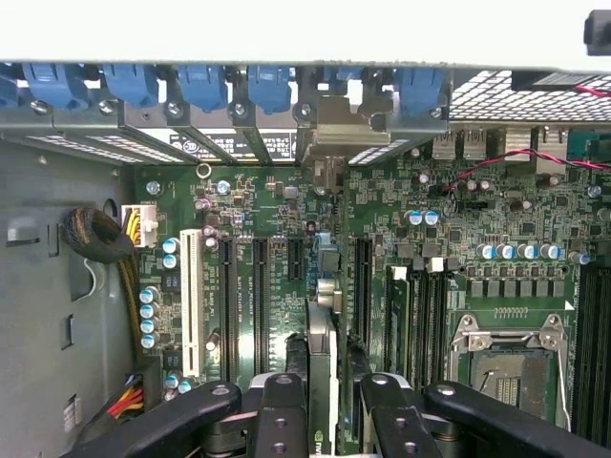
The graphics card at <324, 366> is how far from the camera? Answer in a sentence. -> The graphics card at <324, 366> lies at roughly 13.7 cm from the camera.
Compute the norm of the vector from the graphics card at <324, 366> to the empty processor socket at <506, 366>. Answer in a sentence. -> The distance separating the graphics card at <324, 366> and the empty processor socket at <506, 366> is roughly 15.9 cm.
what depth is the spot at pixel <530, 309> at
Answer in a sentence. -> The distance between the camera and the spot at pixel <530, 309> comes out to 23.5 cm.
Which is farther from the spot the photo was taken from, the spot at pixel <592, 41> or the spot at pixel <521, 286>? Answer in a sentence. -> Comparing the spot at pixel <592, 41> with the spot at pixel <521, 286>, the object at greater depth is the spot at pixel <521, 286>.
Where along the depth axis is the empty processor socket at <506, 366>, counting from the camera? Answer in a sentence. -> The estimated depth of the empty processor socket at <506, 366> from the camera is 23.5 cm.
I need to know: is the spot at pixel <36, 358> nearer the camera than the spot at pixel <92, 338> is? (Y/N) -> Y
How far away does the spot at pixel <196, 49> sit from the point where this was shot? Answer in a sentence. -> Looking through the camera, the spot at pixel <196, 49> is about 7.4 cm away.
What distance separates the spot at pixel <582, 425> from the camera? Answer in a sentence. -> In camera coordinates, the spot at pixel <582, 425> has a depth of 24.0 cm.
